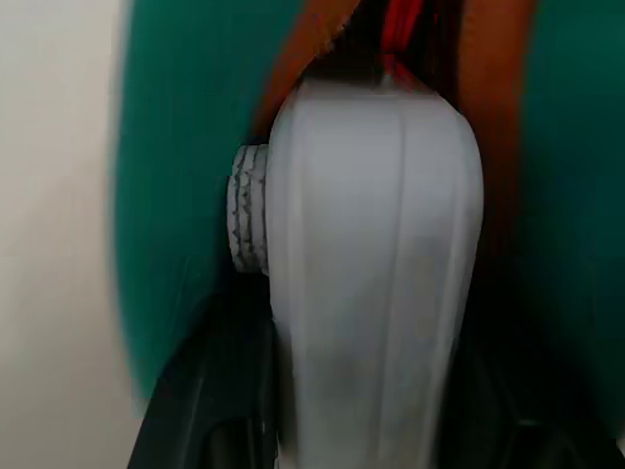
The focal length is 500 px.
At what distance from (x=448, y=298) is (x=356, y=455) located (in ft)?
0.093

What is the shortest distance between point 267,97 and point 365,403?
0.146ft

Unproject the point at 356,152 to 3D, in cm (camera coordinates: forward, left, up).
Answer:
(6.1, -0.5, 1.0)

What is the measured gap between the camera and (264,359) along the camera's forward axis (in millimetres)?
62

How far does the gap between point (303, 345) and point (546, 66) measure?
0.154 feet

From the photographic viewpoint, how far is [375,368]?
0.213ft

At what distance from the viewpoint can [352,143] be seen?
0.199 feet

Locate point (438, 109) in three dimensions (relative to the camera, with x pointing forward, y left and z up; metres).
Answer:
(0.065, -0.016, 0.016)

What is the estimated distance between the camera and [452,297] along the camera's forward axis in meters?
0.062

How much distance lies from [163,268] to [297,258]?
0.077ft

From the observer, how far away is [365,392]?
67mm

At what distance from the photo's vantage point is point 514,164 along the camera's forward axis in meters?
0.067

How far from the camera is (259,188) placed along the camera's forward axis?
0.069 meters

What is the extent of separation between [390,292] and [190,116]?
0.035 m

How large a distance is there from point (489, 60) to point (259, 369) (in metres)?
0.049

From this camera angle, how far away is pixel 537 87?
0.208 ft

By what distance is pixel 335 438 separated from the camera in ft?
0.233

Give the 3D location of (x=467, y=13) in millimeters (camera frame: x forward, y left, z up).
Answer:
(64, -20, 28)
